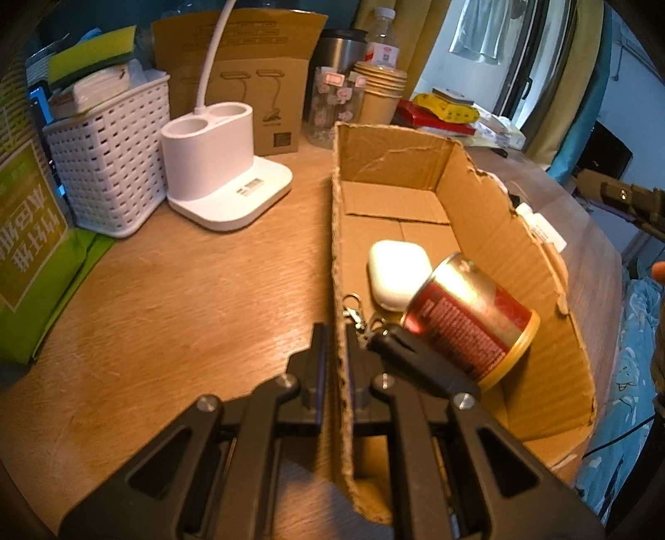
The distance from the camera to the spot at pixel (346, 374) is 80 millimetres.
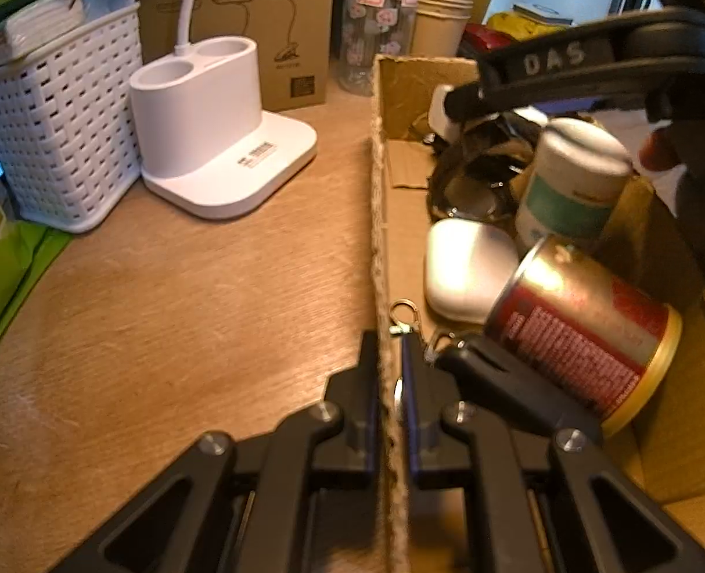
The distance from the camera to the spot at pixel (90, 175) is 160 millimetres.
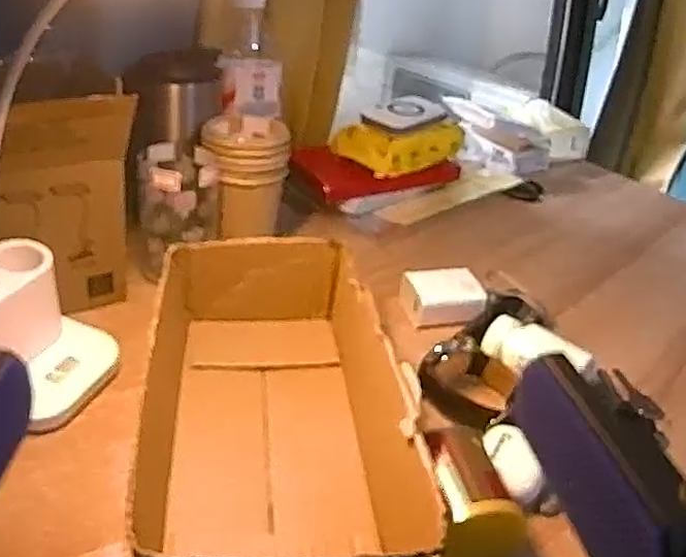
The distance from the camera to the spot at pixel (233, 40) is 558 millimetres.
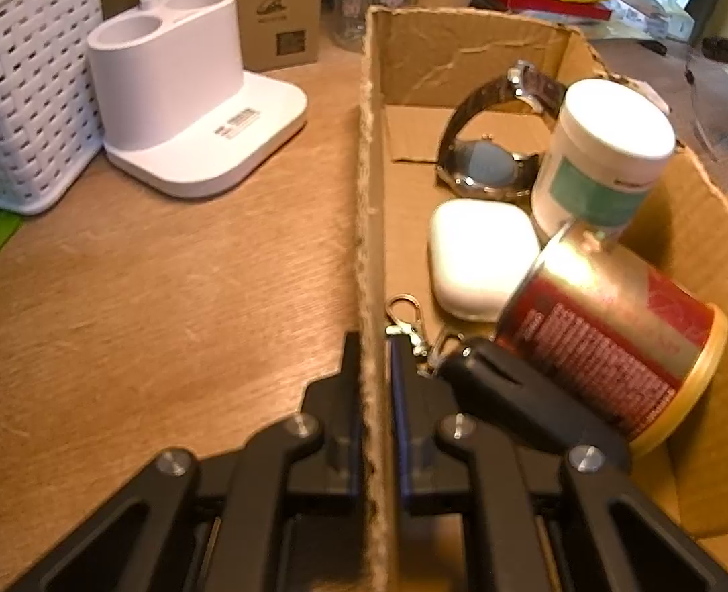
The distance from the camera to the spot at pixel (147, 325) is 144 millimetres.
